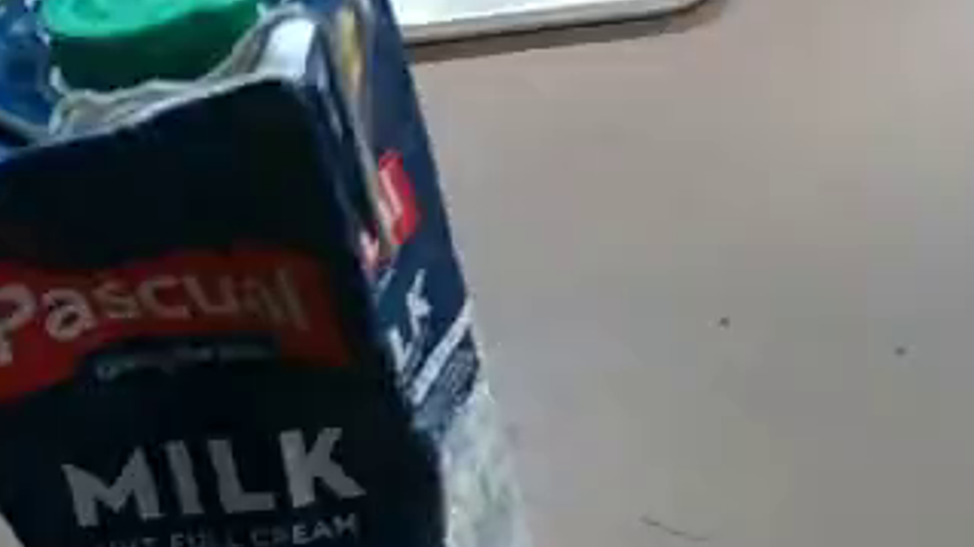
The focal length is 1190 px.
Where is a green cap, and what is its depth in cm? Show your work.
Position in the image: (163, 13)
Endpoints: (48, 32), (257, 3)
Apparent span = √((257 − 48)² + (32 − 3)²) = 211 px
Real span ≈ 3.0 cm
Distance from the camera = focal length × real span ÷ apparent span = 1190 × 3.0 ÷ 211 = 16.9 cm
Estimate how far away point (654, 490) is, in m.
0.339
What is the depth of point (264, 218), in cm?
14.6
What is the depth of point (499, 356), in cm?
38.7
